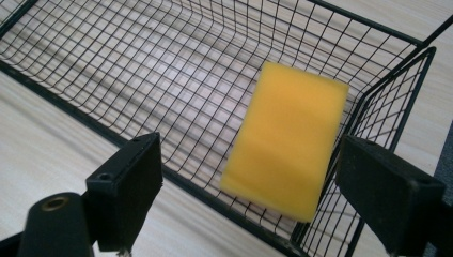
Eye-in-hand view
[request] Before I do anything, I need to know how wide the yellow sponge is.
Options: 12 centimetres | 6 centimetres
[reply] 6 centimetres
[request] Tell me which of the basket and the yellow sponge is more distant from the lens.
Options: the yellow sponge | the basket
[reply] the basket
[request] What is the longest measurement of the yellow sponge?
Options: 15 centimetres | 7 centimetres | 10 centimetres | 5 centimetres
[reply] 10 centimetres
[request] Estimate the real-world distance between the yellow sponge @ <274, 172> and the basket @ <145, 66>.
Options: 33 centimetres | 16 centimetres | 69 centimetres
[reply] 16 centimetres
